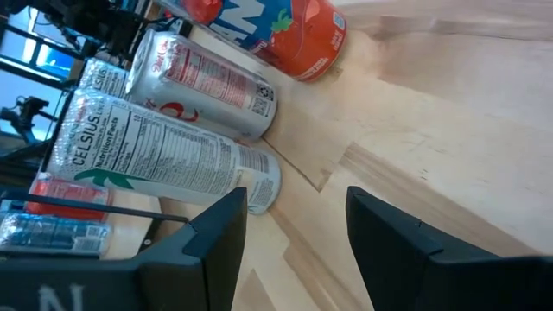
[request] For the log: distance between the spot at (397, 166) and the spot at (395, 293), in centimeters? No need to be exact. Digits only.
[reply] 11
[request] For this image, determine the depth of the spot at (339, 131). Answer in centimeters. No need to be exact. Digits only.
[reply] 21
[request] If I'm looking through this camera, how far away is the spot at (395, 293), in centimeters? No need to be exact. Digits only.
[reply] 7
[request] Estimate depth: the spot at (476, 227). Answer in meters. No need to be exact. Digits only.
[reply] 0.13
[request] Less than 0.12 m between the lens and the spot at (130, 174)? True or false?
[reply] false
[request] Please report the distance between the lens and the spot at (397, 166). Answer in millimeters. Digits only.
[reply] 167
